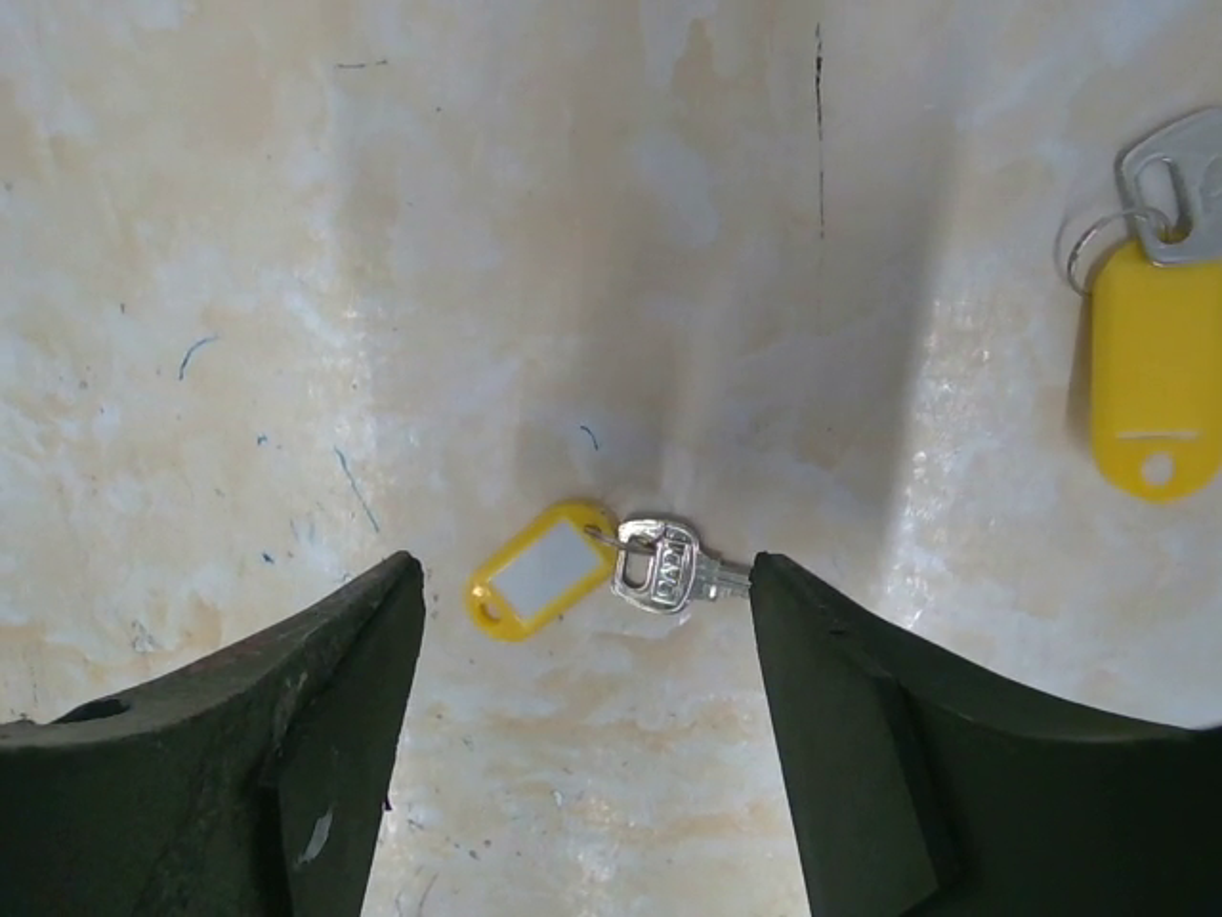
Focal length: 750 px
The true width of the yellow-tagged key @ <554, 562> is 2.2 centimeters.
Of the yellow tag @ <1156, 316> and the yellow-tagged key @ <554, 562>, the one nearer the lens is the yellow tag.
